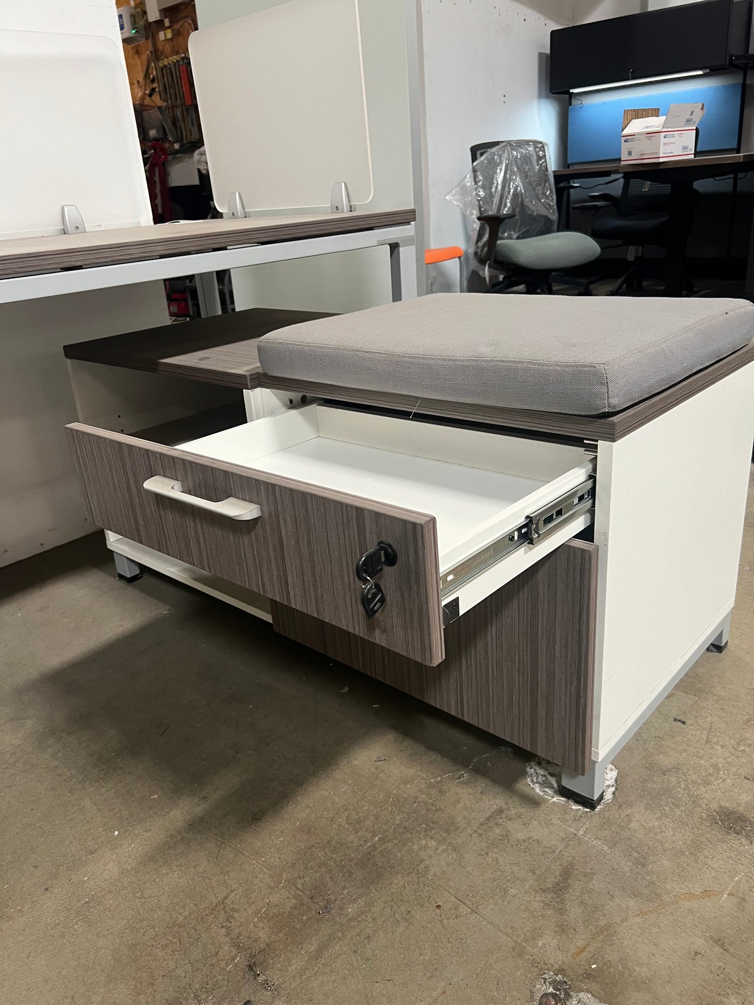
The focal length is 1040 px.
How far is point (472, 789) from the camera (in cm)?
177.9
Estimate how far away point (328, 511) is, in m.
1.355
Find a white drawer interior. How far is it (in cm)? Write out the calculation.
Position in the image: (412, 470)
Edge pixels: (183, 443), (587, 519)
Size in pixels = √((587 − 183)² + (519 − 443)²) = 411 px
True size ≈ 69.1 cm
Distance from the camera = focal length × true size ÷ size in pixels = 1040 × 69.1 ÷ 411 = 174.9 cm
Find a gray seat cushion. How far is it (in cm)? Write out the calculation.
Position in the image: (548, 251)
Edge pixels: (495, 254), (600, 248)
Size in pixels = √((600 − 495)² + (254 − 248)²) = 105 px
True size ≈ 43.4 cm
Distance from the camera = focal length × true size ÷ size in pixels = 1040 × 43.4 ÷ 105 = 429.9 cm
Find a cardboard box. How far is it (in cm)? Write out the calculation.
Position in the image: (663, 135)
Edge pixels: (620, 153), (704, 113)
Size in pixels = √((704 − 620)² + (153 − 113)²) = 93 px
True size ≈ 37.0 cm
Distance from the camera = focal length × true size ÷ size in pixels = 1040 × 37.0 ÷ 93 = 413.8 cm
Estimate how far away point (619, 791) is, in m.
1.762
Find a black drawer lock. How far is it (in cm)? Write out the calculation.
Position in the image: (370, 572)
Edge pixels: (367, 616), (381, 541)
Size in pixels = √((381 − 367)² + (616 − 541)²) = 76 px
True size ≈ 9.7 cm
Distance from the camera = focal length × true size ÷ size in pixels = 1040 × 9.7 ÷ 76 = 132.7 cm
